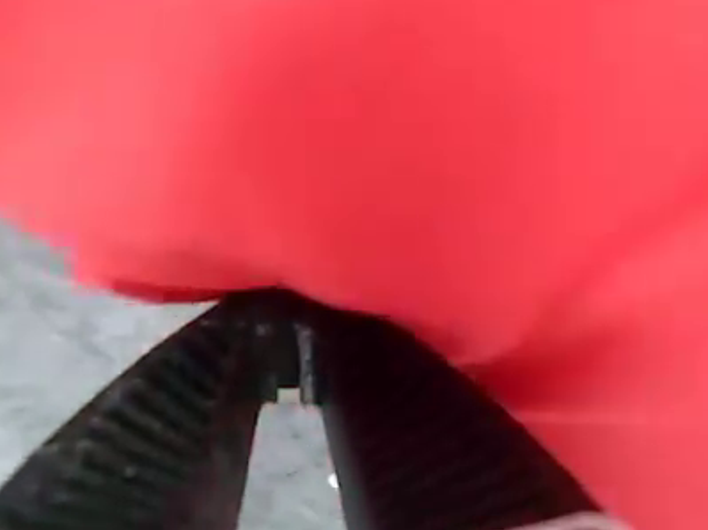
Q1. camera to the surface at (584, 284) longer than camera to the surface at (41, 481)?
A1. Yes.

Q2. camera to the surface at (701, 286) longer than camera to the surface at (164, 502)?
A2. Yes.

Q3. How far from the camera would you say the surface at (389, 321) is?
A3. 12.8 cm.

Q4. Compute the depth of the surface at (75, 316) in camera coordinates.
A4. 13.0 cm.

Q5. How much distance separates the camera from the surface at (487, 296)?
A5. 12.5 cm.

Q6. Between the surface at (164, 502) and the surface at (389, 321), how far is it?
A6. 5.0 cm.

